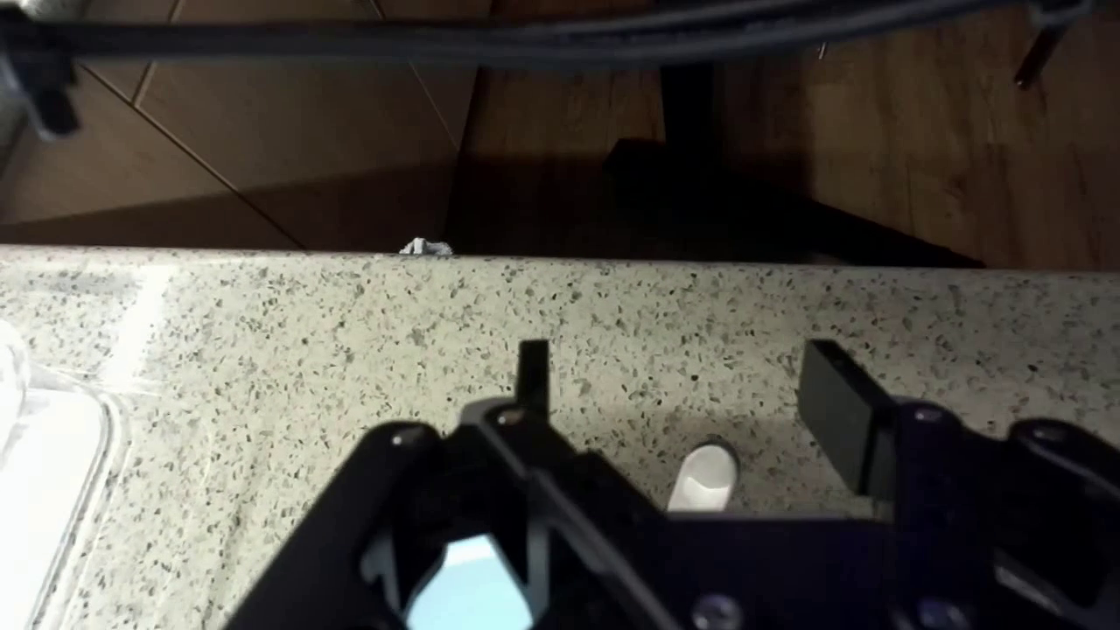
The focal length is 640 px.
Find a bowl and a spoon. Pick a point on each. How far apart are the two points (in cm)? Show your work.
Bowl: pixel (472, 591), depth ≈ 23.4 cm
Spoon: pixel (705, 477), depth ≈ 23.5 cm
Difference in the image plane ≈ 9.4 cm
Depth difference = 23.5 - 23.4 = 0.1 cm
Distance = sqrt(difference in the image plane^2 + depth difference^2) = sqrt(9.4^2 + 0.1^2) = 9.4 cm
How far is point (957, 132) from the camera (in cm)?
119.1
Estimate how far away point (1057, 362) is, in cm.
24.0
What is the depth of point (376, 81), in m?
0.946
